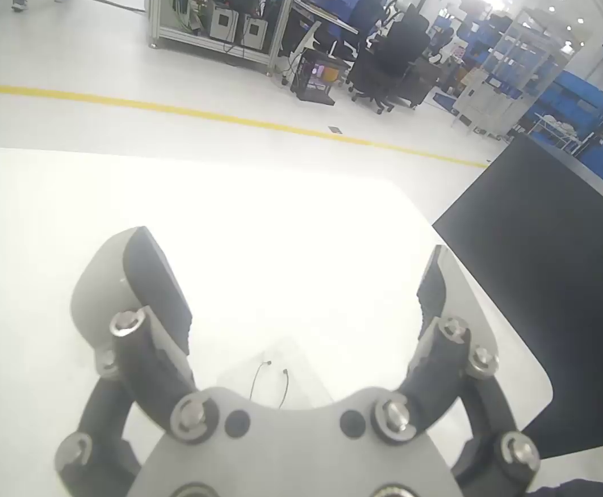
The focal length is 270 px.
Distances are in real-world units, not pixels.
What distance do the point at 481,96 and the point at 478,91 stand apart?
0.14 metres

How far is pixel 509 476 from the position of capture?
0.06 m

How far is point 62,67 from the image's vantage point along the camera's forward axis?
66.96 inches

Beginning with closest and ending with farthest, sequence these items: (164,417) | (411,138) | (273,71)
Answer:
(164,417)
(273,71)
(411,138)

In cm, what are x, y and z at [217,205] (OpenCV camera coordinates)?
(-14.5, -7.5, 46.4)

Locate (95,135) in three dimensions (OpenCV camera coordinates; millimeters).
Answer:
(-1150, -626, 1430)

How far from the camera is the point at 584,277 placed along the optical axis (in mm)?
582

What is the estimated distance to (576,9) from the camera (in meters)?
4.11

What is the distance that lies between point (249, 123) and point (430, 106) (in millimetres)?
4295

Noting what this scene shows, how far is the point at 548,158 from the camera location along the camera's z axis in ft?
2.20

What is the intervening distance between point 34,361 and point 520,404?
652 mm

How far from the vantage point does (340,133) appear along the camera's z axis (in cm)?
260.8

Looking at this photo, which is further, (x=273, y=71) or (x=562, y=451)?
(x=273, y=71)

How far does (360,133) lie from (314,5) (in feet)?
4.49

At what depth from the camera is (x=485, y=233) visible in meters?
0.80

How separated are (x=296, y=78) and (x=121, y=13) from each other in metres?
2.05

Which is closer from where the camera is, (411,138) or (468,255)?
(468,255)

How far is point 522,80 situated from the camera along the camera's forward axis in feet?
14.98

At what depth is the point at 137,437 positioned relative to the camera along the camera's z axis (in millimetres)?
242

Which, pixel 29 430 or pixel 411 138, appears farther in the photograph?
pixel 411 138

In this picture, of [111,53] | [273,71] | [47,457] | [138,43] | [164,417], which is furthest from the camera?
[273,71]

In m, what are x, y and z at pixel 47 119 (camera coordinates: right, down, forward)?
(-1.398, -0.703, 1.367)

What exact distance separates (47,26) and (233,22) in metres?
1.60
